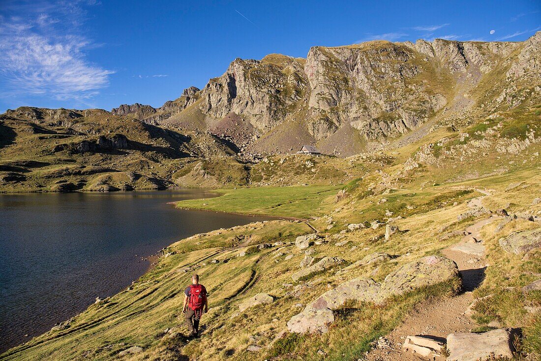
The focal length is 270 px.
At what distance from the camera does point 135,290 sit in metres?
48.9

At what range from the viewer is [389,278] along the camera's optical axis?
19.7 meters

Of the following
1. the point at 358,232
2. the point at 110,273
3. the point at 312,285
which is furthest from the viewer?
the point at 110,273

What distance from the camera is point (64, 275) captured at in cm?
5859

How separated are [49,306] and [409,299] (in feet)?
184

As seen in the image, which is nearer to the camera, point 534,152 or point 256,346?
point 256,346

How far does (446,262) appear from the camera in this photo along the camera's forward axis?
18344 mm

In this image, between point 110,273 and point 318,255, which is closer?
point 318,255

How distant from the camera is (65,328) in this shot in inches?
1465

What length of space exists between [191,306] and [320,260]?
18478mm

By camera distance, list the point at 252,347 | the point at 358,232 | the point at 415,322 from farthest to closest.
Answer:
the point at 358,232
the point at 252,347
the point at 415,322

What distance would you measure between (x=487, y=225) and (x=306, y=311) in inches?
878

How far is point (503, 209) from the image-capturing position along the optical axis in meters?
34.9

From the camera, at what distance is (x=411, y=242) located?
109 ft

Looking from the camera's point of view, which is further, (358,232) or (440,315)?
(358,232)

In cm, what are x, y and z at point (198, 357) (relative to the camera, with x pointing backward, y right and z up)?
(-1873, -489, -1207)

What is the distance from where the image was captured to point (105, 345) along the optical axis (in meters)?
26.6

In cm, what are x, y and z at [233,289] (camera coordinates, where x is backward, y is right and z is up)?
(-3800, -508, -1507)

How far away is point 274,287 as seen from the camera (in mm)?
32531

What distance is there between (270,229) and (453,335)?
6861 cm

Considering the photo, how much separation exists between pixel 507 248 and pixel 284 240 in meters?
54.2

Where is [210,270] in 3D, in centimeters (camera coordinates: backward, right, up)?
(-5175, -1128, -1690)

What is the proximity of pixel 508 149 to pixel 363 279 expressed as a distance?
85.4 meters
